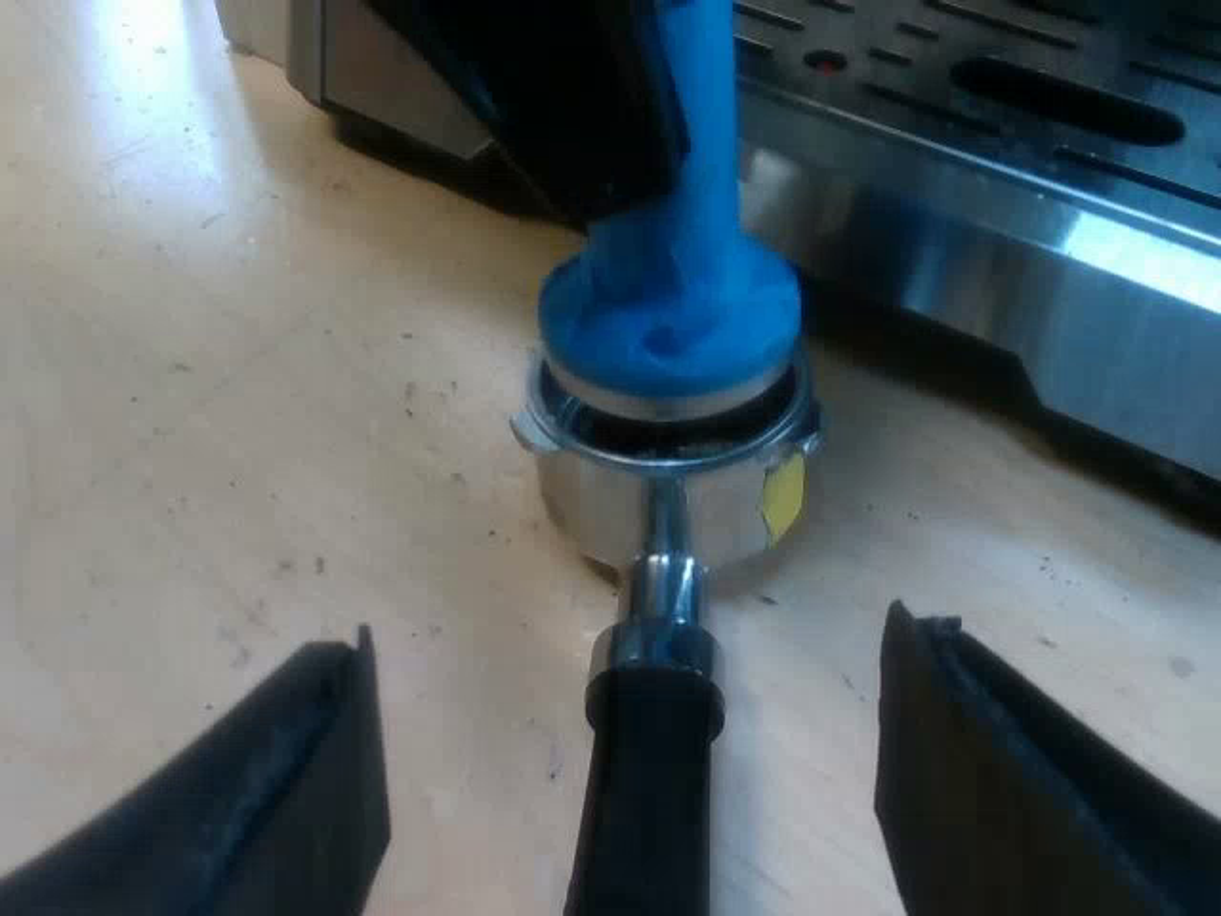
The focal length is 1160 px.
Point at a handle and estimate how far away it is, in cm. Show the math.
Pixel: (655, 716)
Edge pixels: (586, 789), (708, 799)
Size in the image = √((708 − 586)² + (799 − 789)²) = 122 px
Actual size ≈ 2.0 cm
Depth = focal length × actual size / size in the image = 1160 × 2.0 / 122 = 19.0 cm
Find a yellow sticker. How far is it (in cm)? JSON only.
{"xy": [783, 497], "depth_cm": 23.4}
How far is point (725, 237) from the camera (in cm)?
20.5
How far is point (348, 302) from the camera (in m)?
0.314
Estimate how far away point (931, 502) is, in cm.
26.5
